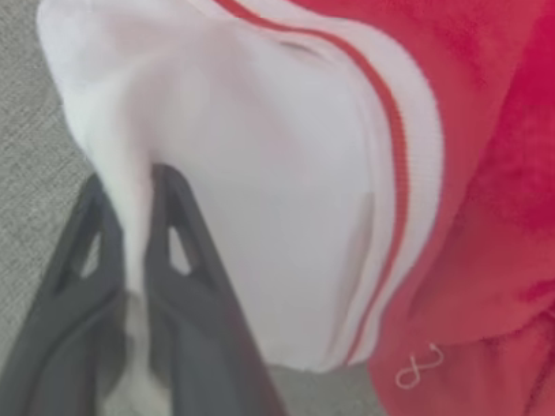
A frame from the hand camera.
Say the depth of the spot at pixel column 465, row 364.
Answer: Around 17.4 cm.
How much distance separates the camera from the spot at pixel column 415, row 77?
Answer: Around 15.5 cm.
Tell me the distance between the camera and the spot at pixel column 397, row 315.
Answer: Around 16.6 cm.
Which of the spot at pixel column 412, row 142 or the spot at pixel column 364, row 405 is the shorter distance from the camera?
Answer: The spot at pixel column 412, row 142.
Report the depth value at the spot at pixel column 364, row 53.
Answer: Around 15.2 cm.
